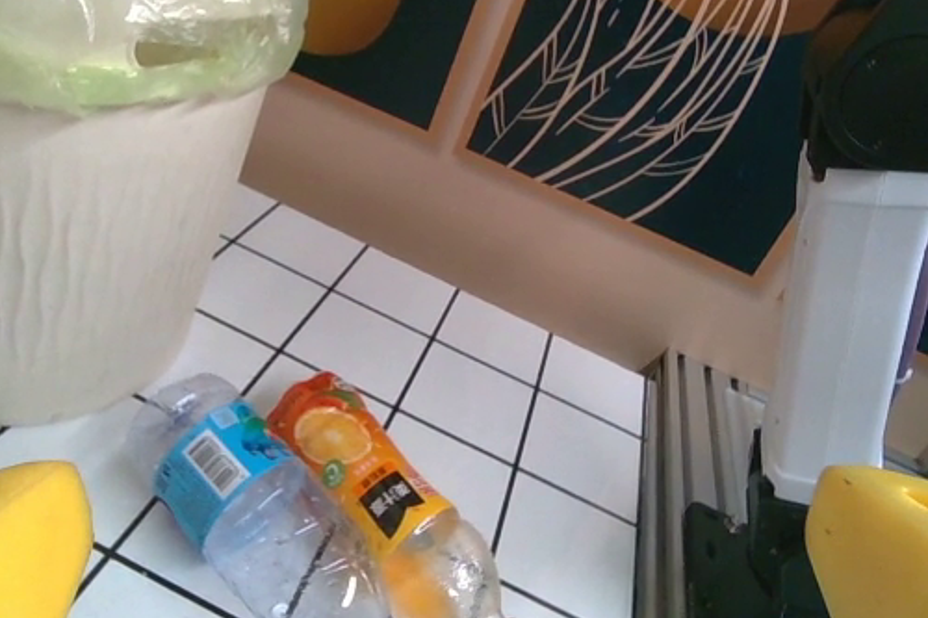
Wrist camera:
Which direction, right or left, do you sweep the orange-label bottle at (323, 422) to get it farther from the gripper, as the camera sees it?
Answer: Left
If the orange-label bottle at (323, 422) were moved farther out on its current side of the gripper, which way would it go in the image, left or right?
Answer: Left
